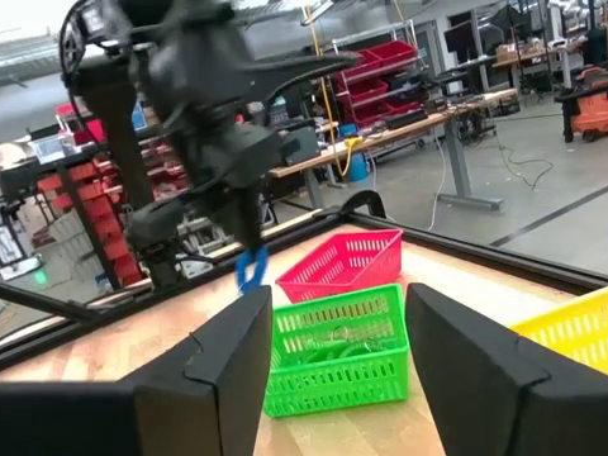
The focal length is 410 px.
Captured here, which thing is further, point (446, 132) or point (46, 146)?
point (446, 132)

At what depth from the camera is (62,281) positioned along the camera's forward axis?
139.82 inches

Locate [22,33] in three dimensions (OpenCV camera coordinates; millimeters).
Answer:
(-2743, -1892, 3894)

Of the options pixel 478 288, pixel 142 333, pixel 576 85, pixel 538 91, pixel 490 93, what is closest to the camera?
pixel 478 288

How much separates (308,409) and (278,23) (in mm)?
5105

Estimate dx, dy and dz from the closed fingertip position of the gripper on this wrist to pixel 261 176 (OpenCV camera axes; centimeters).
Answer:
(-4.6, -6.5, 25.2)

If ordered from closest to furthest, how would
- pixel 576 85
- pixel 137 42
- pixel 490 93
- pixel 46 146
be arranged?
pixel 137 42 → pixel 46 146 → pixel 490 93 → pixel 576 85

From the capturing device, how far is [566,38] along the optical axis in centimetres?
461.5

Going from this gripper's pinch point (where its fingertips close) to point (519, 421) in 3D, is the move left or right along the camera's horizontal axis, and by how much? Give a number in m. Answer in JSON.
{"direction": "right", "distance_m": 0.023}

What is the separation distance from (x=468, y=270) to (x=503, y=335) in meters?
0.462

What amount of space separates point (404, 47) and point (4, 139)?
4.782 metres

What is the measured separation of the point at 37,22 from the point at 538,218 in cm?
466.3

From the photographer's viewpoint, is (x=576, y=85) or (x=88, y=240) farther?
(x=576, y=85)

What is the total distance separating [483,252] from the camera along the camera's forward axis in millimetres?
508

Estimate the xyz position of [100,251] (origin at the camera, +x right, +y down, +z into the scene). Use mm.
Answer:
(-1307, 151, 2591)

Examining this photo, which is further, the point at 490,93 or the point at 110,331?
the point at 490,93

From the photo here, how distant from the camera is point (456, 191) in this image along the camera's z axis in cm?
322.1

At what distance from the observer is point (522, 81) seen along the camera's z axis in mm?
5304

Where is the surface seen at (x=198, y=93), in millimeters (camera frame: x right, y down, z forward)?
(-76, -96, 290)

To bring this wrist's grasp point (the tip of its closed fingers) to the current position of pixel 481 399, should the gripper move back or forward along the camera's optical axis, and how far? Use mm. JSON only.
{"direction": "back", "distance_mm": 40}

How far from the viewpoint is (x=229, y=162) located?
0.337 meters

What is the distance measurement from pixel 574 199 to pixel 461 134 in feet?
3.139

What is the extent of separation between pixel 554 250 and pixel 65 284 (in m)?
3.731

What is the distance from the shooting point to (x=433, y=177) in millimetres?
4023

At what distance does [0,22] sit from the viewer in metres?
3.763

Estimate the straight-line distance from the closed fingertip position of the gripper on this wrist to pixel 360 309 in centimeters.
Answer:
32.3

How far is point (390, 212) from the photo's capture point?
11.352 feet
